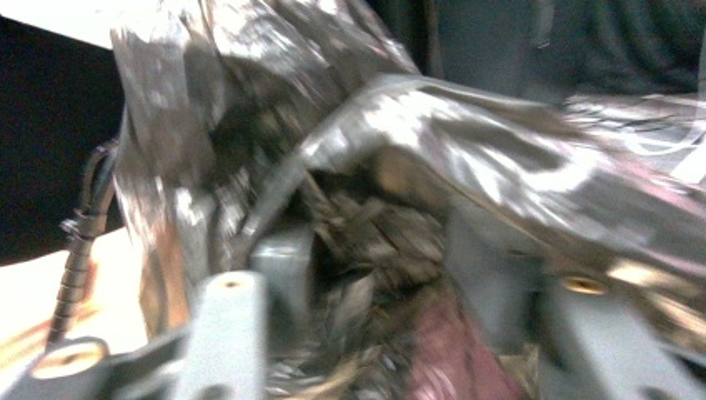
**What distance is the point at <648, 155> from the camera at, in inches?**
I'd say 60.4 in.

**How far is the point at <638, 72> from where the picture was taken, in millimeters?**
Depth: 1685 mm.

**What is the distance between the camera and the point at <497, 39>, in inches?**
56.4 in or so.

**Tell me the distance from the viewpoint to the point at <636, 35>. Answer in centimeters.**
Roughly 160.8 cm.

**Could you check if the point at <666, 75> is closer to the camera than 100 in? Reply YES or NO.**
YES.

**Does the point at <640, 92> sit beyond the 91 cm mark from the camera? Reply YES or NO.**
YES.

